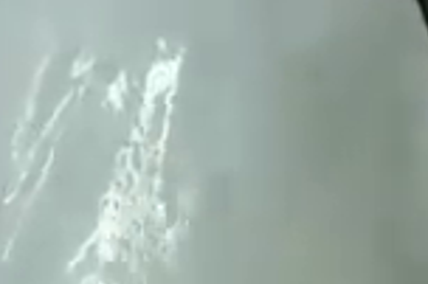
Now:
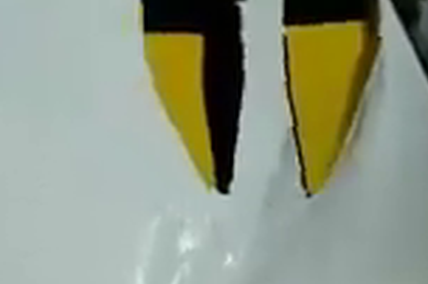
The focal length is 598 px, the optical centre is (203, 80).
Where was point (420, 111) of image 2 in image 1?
out of view
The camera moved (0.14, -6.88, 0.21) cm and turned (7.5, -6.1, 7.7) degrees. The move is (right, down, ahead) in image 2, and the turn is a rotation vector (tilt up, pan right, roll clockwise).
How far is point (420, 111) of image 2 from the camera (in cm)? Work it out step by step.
Same point in image 1: out of view, so can't triangulate
Estimated depth ≈ 34.0 cm
